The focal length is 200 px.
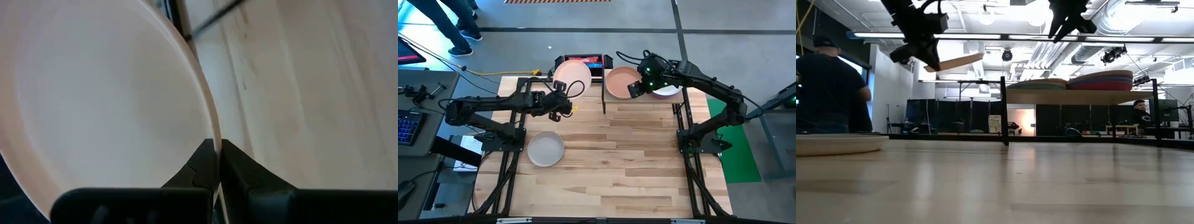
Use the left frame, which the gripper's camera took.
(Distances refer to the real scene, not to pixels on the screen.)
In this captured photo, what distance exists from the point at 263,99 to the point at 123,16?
0.23 meters

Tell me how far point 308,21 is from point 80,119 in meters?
0.26

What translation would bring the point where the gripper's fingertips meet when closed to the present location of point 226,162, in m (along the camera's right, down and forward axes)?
(0.001, 0.001, -0.027)

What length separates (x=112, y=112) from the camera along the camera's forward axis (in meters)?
0.14

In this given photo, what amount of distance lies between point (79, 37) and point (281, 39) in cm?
23.6

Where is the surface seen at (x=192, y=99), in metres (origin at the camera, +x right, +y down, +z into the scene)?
(-0.004, -0.007, 0.103)

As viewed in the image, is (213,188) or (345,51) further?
(345,51)

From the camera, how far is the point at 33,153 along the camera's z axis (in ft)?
0.53

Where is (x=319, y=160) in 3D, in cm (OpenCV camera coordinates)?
(14.9, 5.9, 25.0)

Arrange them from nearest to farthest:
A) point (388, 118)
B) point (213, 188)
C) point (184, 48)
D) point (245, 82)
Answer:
point (213, 188) → point (184, 48) → point (388, 118) → point (245, 82)

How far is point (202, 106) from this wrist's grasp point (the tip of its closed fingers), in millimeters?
26

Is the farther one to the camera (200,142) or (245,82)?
(245,82)

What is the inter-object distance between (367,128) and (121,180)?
246 mm

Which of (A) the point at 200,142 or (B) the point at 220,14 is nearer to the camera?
(A) the point at 200,142

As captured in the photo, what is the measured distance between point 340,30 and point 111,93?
24.1 cm

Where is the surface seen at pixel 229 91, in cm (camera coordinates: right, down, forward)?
(4.9, -3.7, 33.6)

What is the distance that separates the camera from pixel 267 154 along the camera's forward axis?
302 mm

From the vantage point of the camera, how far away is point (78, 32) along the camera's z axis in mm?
125

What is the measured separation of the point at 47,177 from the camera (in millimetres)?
164

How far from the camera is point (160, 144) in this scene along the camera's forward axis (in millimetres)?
123

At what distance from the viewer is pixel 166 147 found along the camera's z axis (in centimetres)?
12.2

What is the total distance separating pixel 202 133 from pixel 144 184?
0.208 ft

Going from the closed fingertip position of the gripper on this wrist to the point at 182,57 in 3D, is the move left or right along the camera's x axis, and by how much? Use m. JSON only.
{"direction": "left", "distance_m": 0.019}

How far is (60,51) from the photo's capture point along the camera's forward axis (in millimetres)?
137

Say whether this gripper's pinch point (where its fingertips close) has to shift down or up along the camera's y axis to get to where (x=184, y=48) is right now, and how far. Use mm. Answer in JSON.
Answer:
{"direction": "up", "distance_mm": 50}

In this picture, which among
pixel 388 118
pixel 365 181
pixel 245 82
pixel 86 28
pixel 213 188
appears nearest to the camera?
pixel 213 188

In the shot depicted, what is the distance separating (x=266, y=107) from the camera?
0.29 meters
